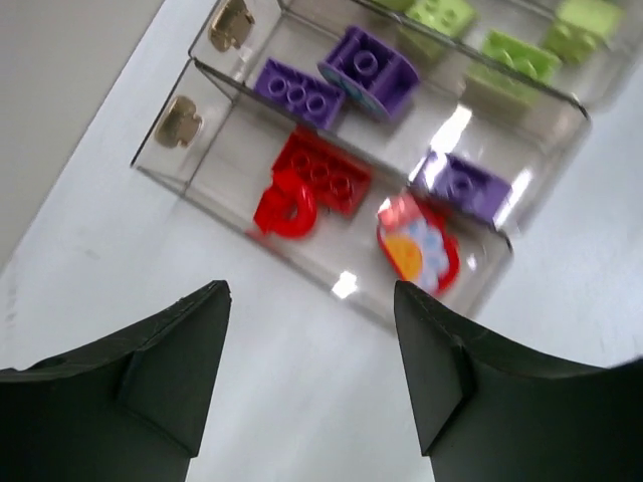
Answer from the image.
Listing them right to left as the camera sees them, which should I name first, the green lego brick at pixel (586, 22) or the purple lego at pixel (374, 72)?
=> the green lego brick
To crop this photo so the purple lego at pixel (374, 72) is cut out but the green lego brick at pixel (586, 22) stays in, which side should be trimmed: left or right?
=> left
